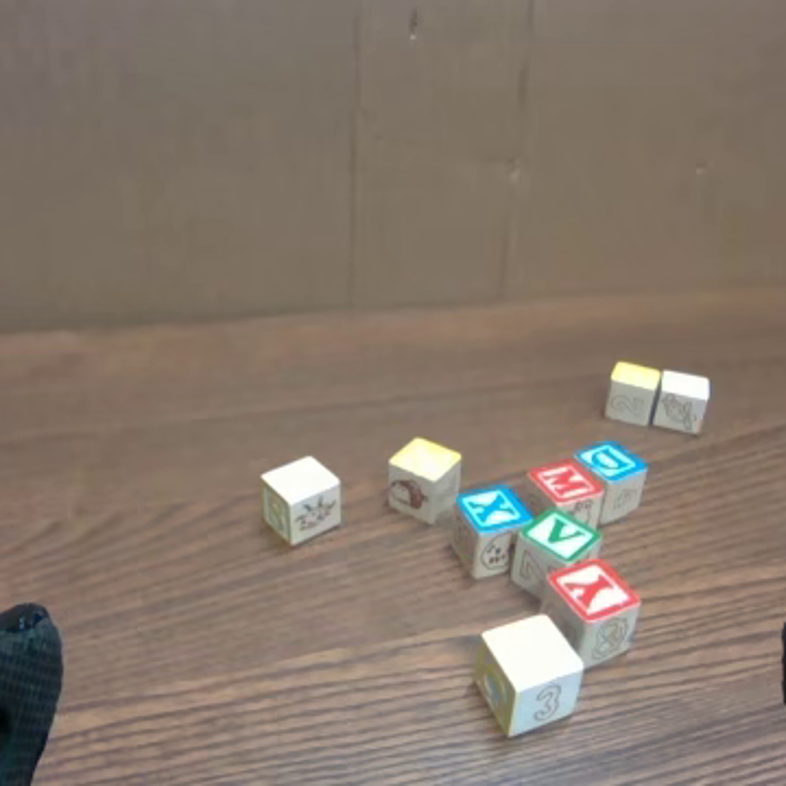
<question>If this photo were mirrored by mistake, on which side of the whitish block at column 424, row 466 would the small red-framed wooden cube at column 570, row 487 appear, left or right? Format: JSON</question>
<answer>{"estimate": "left"}</answer>
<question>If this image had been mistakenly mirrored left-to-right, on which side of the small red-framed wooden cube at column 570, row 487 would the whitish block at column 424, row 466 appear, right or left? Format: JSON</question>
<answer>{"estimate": "right"}</answer>
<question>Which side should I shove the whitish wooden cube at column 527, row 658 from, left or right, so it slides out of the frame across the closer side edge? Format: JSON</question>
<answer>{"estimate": "left"}</answer>
